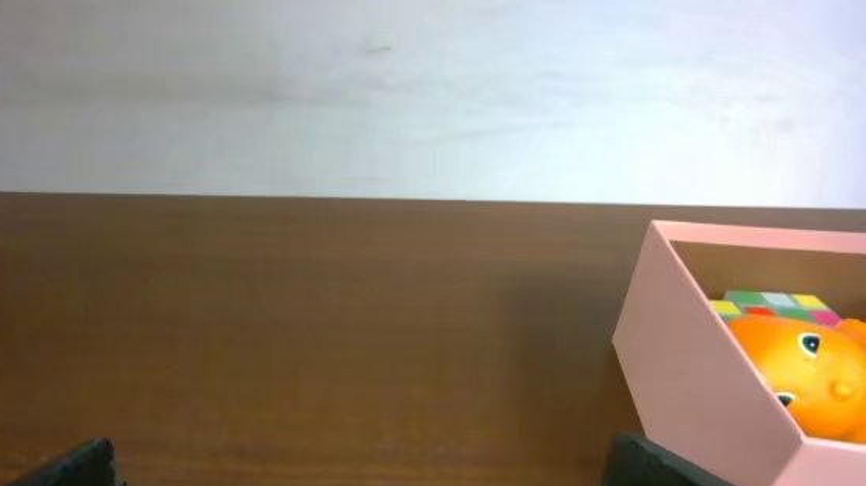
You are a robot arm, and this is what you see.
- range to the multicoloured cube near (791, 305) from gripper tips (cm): 35.9
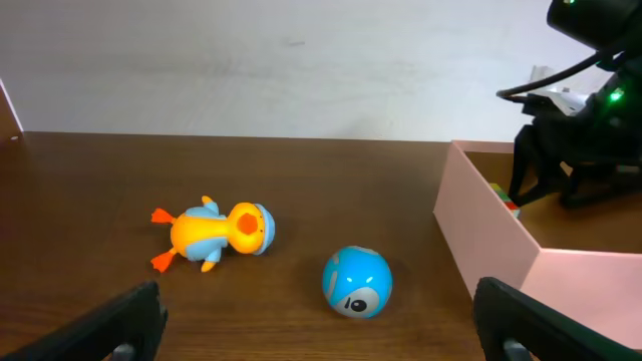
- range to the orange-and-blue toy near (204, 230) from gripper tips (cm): 24.4
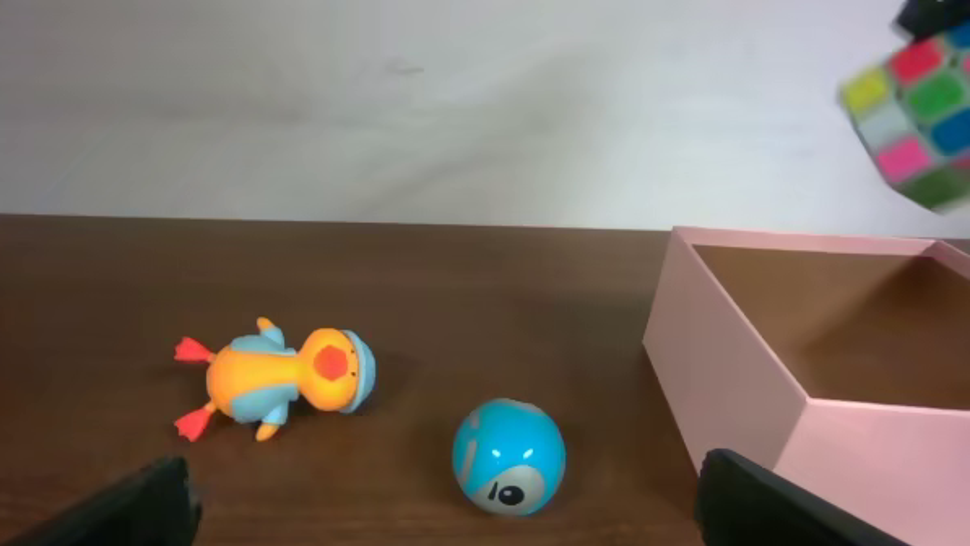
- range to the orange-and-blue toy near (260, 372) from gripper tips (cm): 24.4
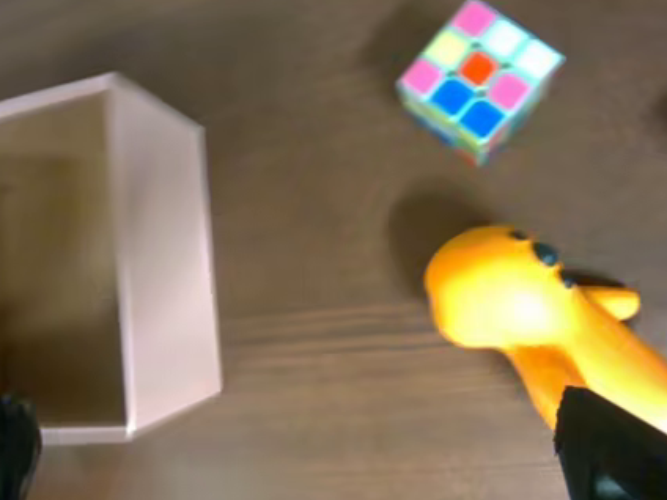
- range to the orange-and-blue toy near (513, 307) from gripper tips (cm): 17.7
